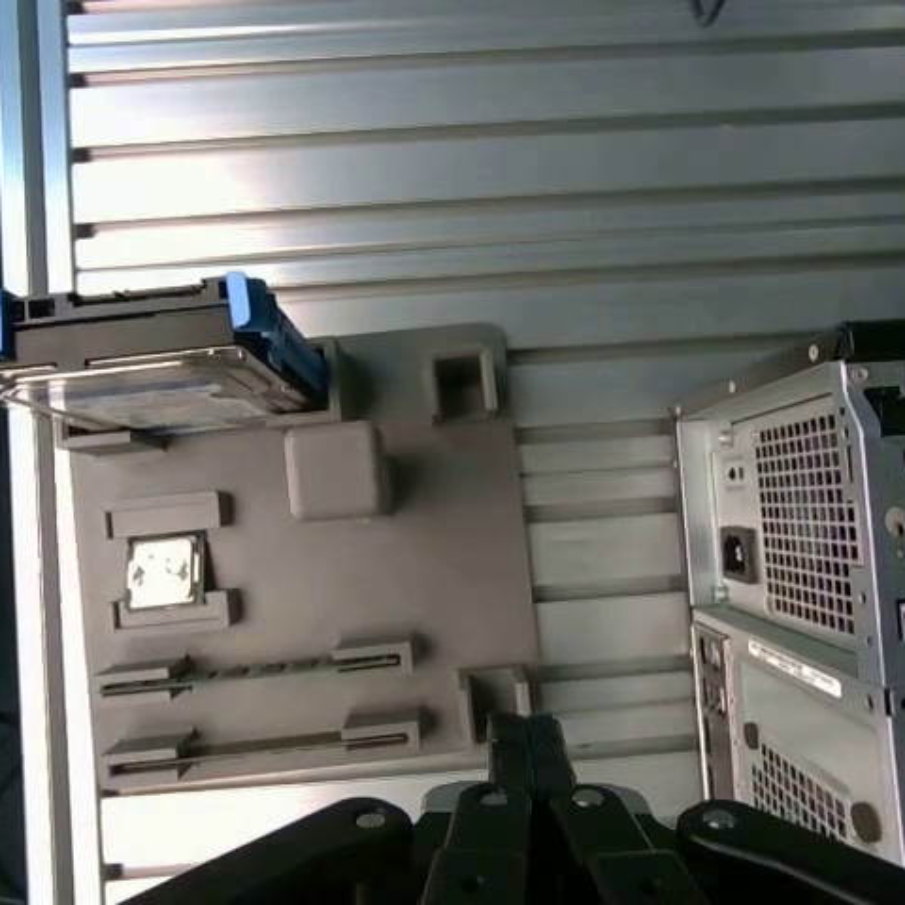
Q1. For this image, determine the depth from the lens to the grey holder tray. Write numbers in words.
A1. Thirty-six centimetres.

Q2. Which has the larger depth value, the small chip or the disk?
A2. The small chip.

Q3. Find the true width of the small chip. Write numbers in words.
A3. Four centimetres.

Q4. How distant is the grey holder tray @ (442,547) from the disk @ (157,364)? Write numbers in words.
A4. Seventeen centimetres.

